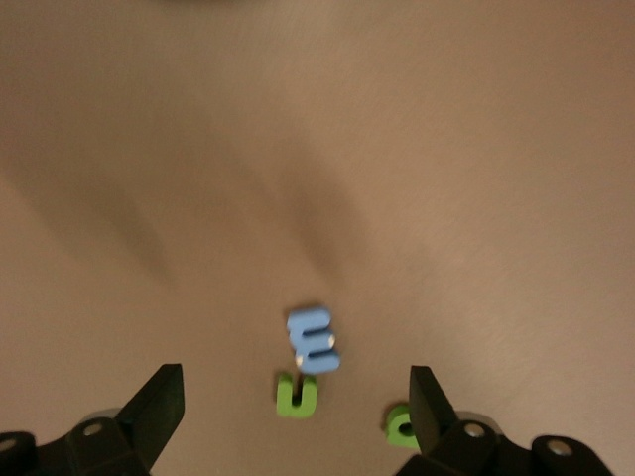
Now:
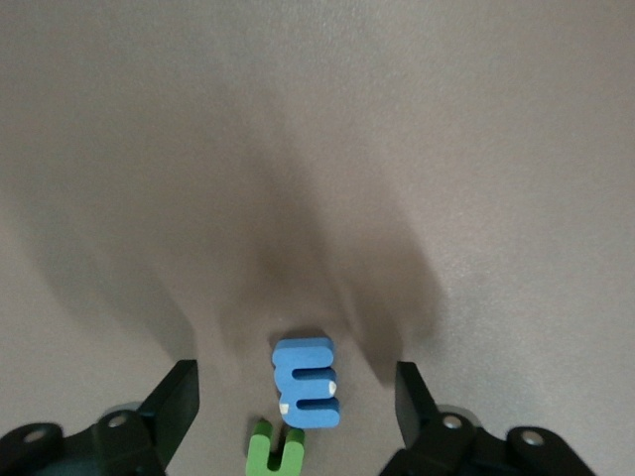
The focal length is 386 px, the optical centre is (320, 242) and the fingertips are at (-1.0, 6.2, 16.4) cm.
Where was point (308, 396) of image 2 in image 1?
[315, 349]
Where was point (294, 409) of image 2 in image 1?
[306, 360]
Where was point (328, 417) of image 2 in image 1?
[331, 363]
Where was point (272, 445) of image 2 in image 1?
[293, 390]
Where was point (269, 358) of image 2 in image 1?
[284, 326]
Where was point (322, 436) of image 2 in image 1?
[329, 378]
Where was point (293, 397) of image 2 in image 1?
[304, 352]
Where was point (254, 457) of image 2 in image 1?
[282, 400]
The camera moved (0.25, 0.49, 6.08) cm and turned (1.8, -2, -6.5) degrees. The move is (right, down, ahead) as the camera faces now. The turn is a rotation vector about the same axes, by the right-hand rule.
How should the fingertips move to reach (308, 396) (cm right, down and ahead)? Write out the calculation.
Same point in image 1: (315, 349)
Lens distortion: small
With the camera's turn undone = (315, 349) rotated by (-1.8, 2, 6.5) degrees = (316, 362)
Shift in y = 362 − 396 = -34 px
Pixels from centre = 362 − 242 = 120 px
Depth = (focal length × move down − pixels from centre × move ahead) ÷ shift = (386 × 0.49 − 120 × 6.08) ÷ (-34) = (189.14 − 729.6) ÷ (-34) = -540.46 ÷ (-34) = 15.9 cm
Right of the camera = (x − centre x) × depth ÷ focal length = (308 − 320) × 15.9 ÷ 386 = -0.5 cm
Down from the camera = (y − centre y) × depth ÷ focal length = (396 − 242) × 15.9 ÷ 386 = 6.3 cm
From the fingertips = (right, down, depth) − fingertips = (-0.5, 6.3, 15.9) − (-1.0, 6.2, 16.4) = (0.5, 0.1, -0.5) cm
Between the fingers? yes
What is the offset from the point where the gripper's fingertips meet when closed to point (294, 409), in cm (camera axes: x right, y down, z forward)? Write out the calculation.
Same point in image 1: (306, 360)
Lens distortion: small
With the camera's turn undone = (306, 360) rotated by (-1.8, 2, 6.5) degrees = (305, 372)
Shift in y = 372 − 409 = -37 px
Pixels from centre = 372 − 242 = 130 px
Depth = (focal length × move down − pixels from centre × move ahead) ÷ shift = (386 × 0.49 − 130 × 6.08) ÷ (-37) = (189.14 − 790.4) ÷ (-37) = -601.26 ÷ (-37) = 16.3 cm
Right of the camera = (x − centre x) × depth ÷ focal length = (294 − 320) × 16.3 ÷ 386 = -1.1 cm
Down from the camera = (y − centre y) × depth ÷ focal length = (409 − 242) × 16.3 ÷ 386 = 7.1 cm
From the fingertips = (right, down, depth) − fingertips = (-1.1, 7.1, 16.3) − (-1.0, 6.2, 16.4) = (-0.1, 0.9, -0.1) cm
Between the fingers? yes
